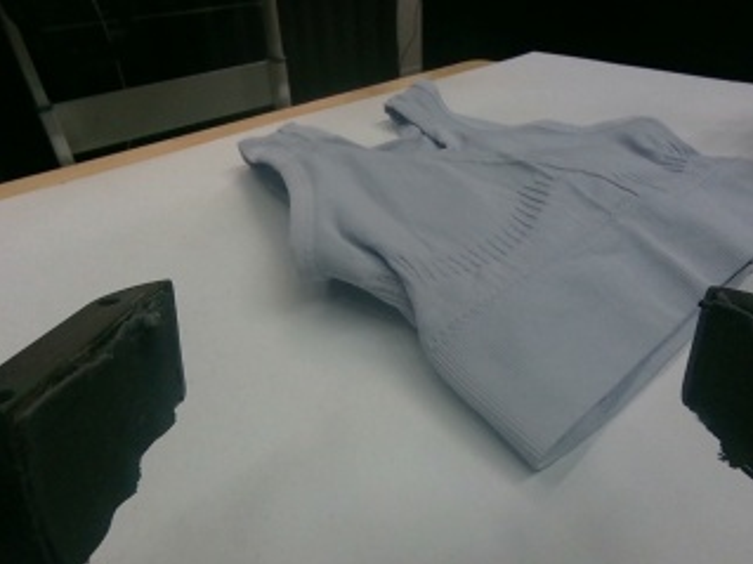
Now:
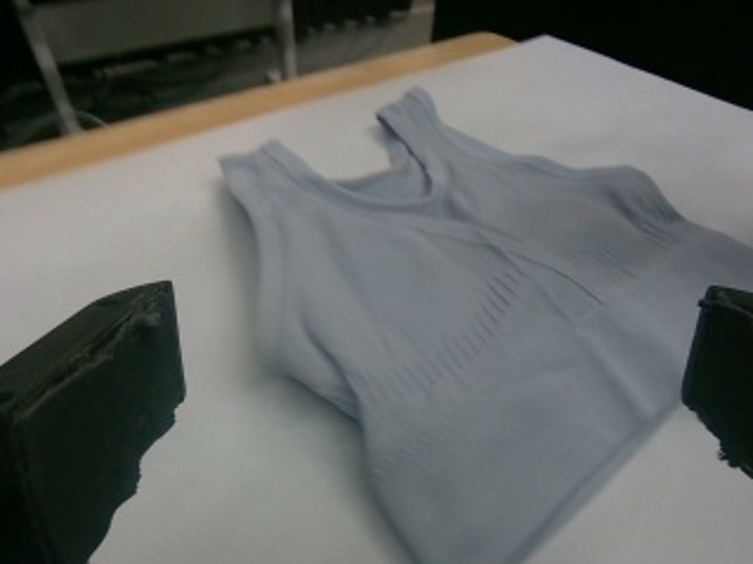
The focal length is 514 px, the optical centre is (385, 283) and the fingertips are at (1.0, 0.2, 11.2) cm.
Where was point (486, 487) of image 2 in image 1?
[552, 350]
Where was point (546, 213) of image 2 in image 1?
[563, 155]
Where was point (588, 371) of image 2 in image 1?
[637, 253]
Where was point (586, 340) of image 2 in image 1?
[629, 227]
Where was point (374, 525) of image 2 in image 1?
[437, 406]
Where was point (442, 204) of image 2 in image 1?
[460, 151]
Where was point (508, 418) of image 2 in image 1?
[563, 292]
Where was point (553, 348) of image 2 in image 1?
[596, 234]
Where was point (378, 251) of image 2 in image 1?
[405, 174]
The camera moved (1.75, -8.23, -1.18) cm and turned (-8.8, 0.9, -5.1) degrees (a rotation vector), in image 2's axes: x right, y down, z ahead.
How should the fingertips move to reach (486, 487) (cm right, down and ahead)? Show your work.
Match in image 1: (552, 350)
Lens distortion: small
Without the rotation = (552, 350) rotated by (8.8, -0.9, 5.1) degrees = (538, 285)
Shift in y = 285 - 487 = -202 px
Pixels from centre = 285 - 283 = 2 px
Depth = (focal length * move down - pixels from centre * move ahead) / shift = (514 * (-8.23) - 2 * (-1.18)) / (-202) = (-4230.22 - (-2.36)) / (-202) = -4227.86 / (-202) = 20.9 cm
Right of the camera = (x - centre x) * depth / focal length = (486 - 385) * 20.9 / 514 = 4.1 cm
Down from the camera = (y - centre y) * depth / focal length = (487 - 283) * 20.9 / 514 = 8.3 cm
Offset = (right, down, depth) - fingertips = (4.1, 8.3, 20.9) - (1.0, 0.2, 11.2) = (3.1, 8.1, 9.7) cm
Between the fingers? no
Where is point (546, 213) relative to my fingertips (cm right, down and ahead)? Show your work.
Match in image 1: (563, 155)
Lens distortion: small
Without the rotation = (563, 155) rotated by (8.8, -0.9, 5.1) degrees = (577, 85)
Shift in y = 85 - 213 = -128 px
Pixels from centre = 85 - 283 = -198 px
Depth = (focal length * move down - pixels from centre * move ahead) / shift = (514 * (-8.23) - (-198) * (-1.18)) / (-128) = (-4230.22 - 233.64) / (-128) = -4463.86 / (-128) = 34.9 cm
Right of the camera = (x - centre x) * depth / focal length = (546 - 385) * 34.9 / 514 = 10.9 cm
Down from the camera = (y - centre y) * depth / focal length = (213 - 283) * 34.9 / 514 = -4.8 cm
Offset = (right, down, depth) - fingertips = (10.9, -4.8, 34.9) - (1.0, 0.2, 11.2) = (9.9, -5.0, 23.7) cm
Between the fingers? no
